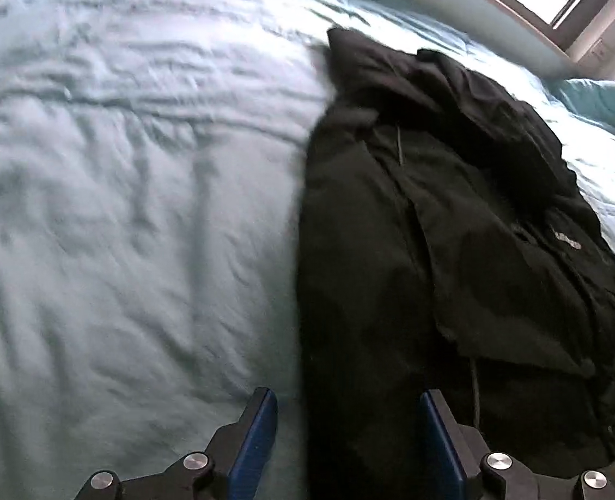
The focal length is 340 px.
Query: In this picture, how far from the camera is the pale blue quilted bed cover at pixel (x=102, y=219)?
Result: 154 mm
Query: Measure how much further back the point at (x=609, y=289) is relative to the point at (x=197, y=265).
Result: 158 mm
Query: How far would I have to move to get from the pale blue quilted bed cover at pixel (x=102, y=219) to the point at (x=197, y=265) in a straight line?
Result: 62 mm
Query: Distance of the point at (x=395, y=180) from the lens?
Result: 230 mm
